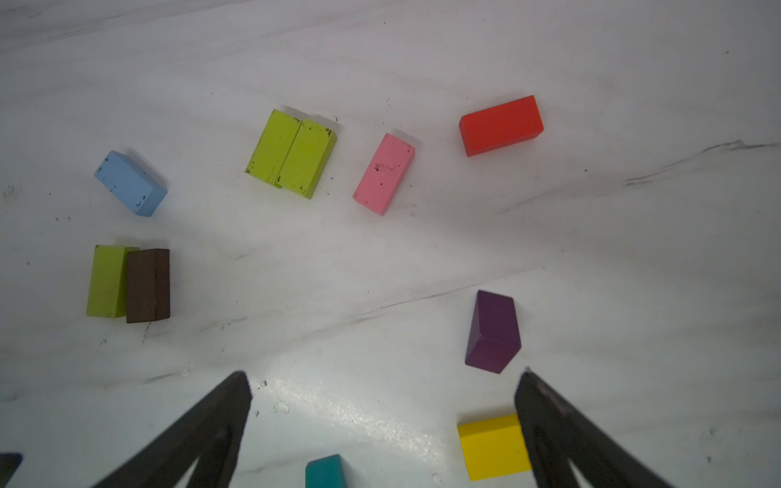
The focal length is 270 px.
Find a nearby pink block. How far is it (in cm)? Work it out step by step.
Pixel: (383, 174)
Edges: (367, 207), (402, 140)
Size in pixels = √((402 − 367)² + (207 − 140)²) = 76 px
Real size ≈ 6.1 cm
Distance from the camera = focal length × real size / size in pixels = 270 × 6.1 / 76 = 21.7 cm
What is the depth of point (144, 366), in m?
0.25
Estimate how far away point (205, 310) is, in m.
0.25
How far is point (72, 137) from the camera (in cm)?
28.2
